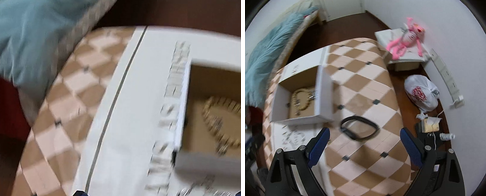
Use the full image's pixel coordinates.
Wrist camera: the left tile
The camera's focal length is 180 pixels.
1. How much distance separates the camera from the table cloth at pixel (129,176) (metres)?
0.212
2. I need to know which of the spot at (30,162) and the spot at (26,126) is farther from the camera.
spot at (26,126)
3. What's the spatial distance between the spot at (231,84) and the table cloth at pixel (129,176) (metres)?
0.183
4. Checking: how far is the spot at (39,167) from my camera right now (metres)?
0.249
5. For this photo, is the spot at (108,32) or the spot at (231,84) closer to the camera?
spot at (231,84)
6. Distance of the spot at (26,126) relative to the spot at (108,32) (metres)?
0.324
